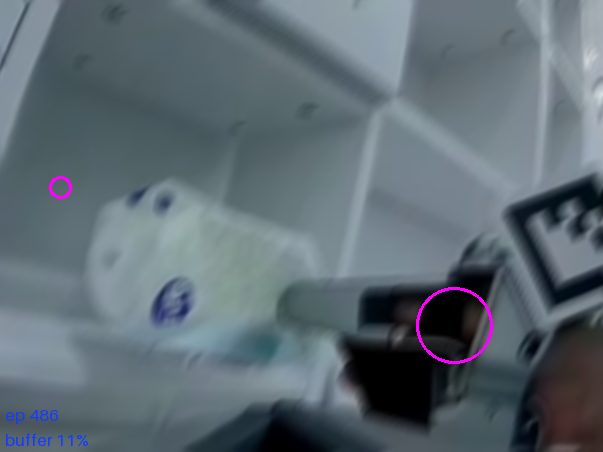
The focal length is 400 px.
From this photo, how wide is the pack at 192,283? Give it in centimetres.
Approx. 9 cm.
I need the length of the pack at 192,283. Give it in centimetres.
Approx. 12 cm.
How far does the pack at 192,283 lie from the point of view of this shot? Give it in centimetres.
Approx. 21 cm.
